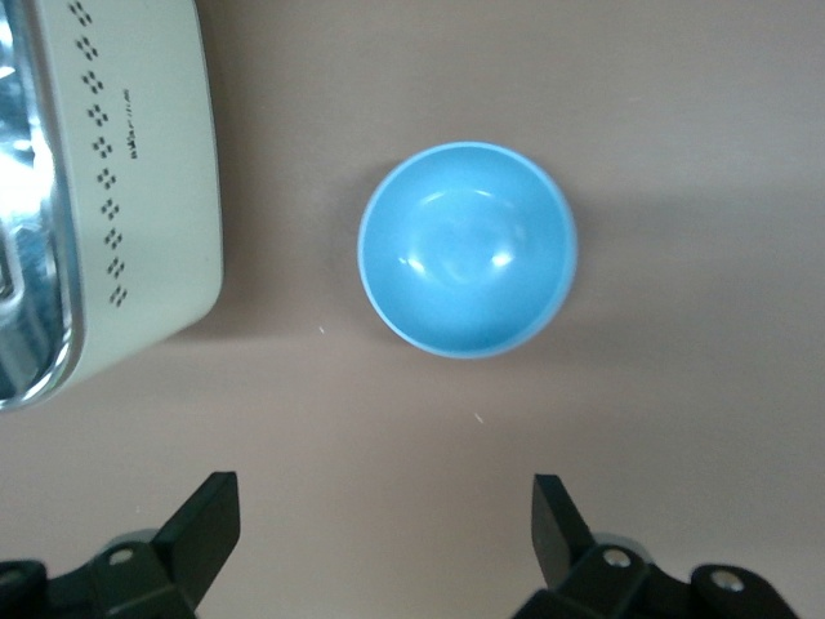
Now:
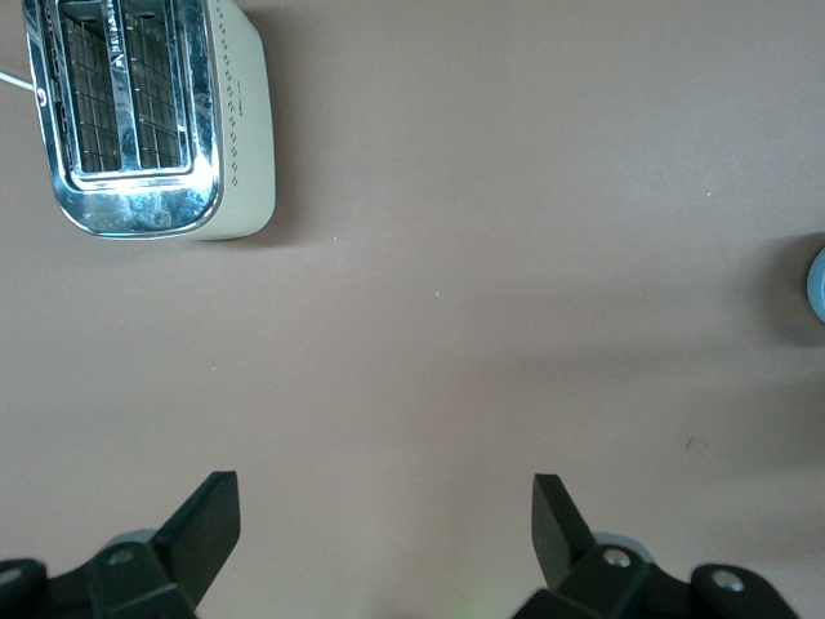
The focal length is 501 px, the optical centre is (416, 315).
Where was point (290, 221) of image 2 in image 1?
[249, 301]
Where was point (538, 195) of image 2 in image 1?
[658, 275]
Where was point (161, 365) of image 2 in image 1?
[54, 507]
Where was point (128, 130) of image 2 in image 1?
out of view
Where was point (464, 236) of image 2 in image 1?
[533, 336]
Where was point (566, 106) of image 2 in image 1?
[721, 128]
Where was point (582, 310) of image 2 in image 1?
[707, 451]
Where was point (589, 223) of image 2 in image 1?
[736, 322]
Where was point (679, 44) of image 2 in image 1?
out of view
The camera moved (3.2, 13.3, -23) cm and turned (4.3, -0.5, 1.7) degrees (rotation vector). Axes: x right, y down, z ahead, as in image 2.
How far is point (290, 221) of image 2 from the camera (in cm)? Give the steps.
Match in image 1: (249, 301)
Lens distortion: small
Corrected for the turn = (249, 301) rotated by (-4.3, 0.5, -1.7) degrees = (254, 343)
Shift in y = 343 - 221 = 122 px
Pixels from centre = 343 - 315 = 28 px
Depth = (focal length * move down - pixels from centre * move ahead) / shift = (501 * 13.3 - 28 * (-23)) / 122 = (6663.3 - (-644)) / 122 = 7307.3 / 122 = 59.9 cm
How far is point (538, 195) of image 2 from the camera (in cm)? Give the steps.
Match in image 1: (658, 275)
Lens distortion: small
Corrected for the turn = (658, 275) rotated by (-4.3, 0.5, -1.7) degrees = (662, 305)
Shift in x = 662 - 538 = 124 px
Pixels from centre = 662 - 416 = 246 px
Depth = (focal length * move right - pixels from centre * move ahead) / shift = (501 * 3.2 - 246 * (-23)) / 124 = (1603.2 - (-5658)) / 124 = 7261.2 / 124 = 58.6 cm
